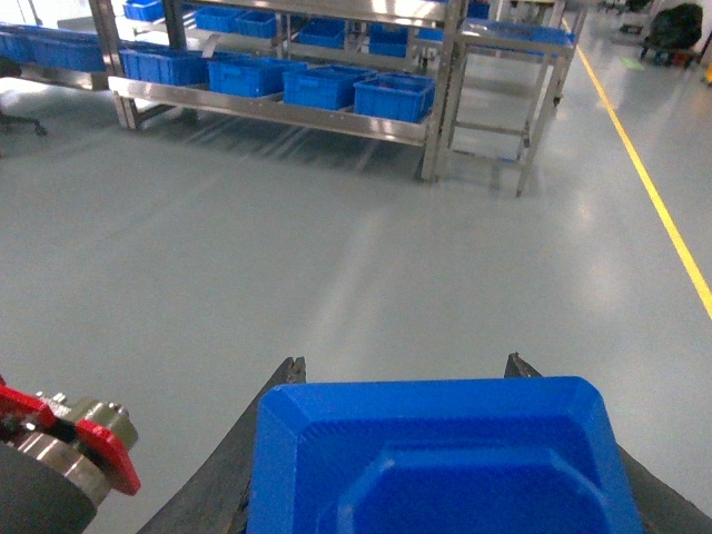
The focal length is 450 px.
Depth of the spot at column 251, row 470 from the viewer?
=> 6.3 centimeters or so.
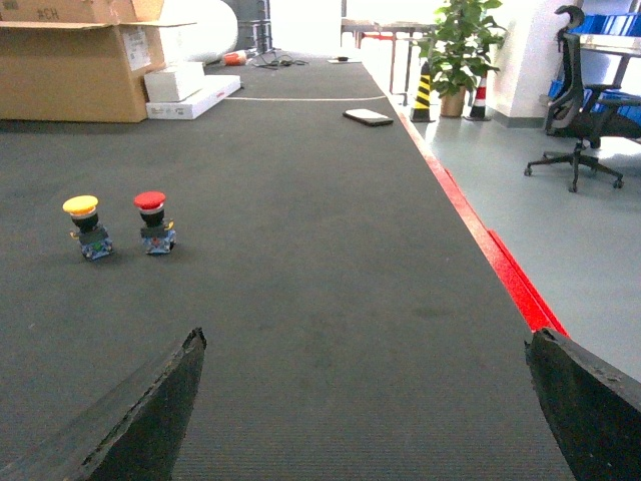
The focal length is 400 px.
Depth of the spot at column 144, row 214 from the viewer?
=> 50.4 centimeters or so.
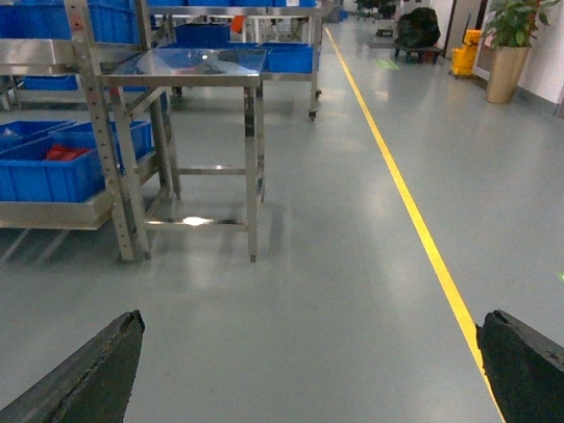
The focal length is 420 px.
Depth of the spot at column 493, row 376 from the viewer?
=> 9.5 centimeters or so.
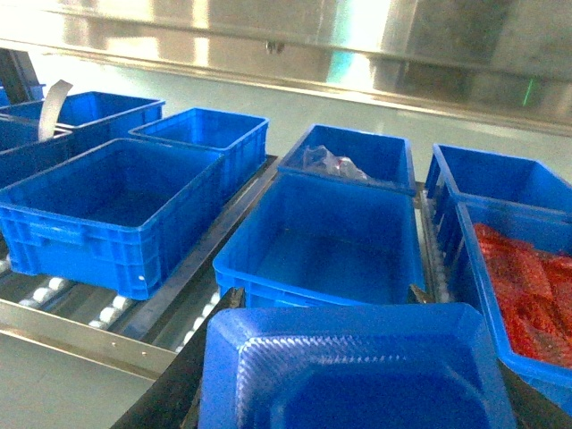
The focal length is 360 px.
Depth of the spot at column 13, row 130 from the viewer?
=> 100.1 centimeters or so.
